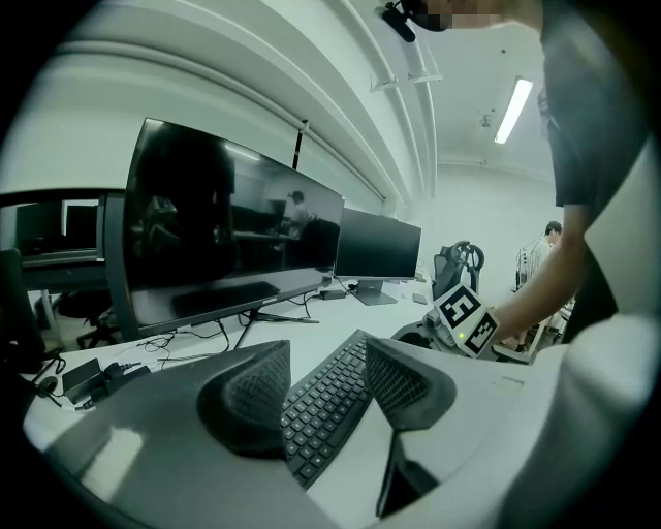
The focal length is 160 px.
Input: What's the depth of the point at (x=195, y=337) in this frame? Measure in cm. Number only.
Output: 32.0
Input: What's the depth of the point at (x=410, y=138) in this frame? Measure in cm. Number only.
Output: 107.4
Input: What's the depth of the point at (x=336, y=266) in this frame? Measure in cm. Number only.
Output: 69.7
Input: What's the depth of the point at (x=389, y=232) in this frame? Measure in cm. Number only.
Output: 77.4
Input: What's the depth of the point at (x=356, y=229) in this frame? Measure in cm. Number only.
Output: 70.4
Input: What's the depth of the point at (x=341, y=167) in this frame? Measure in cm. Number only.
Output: 126.0
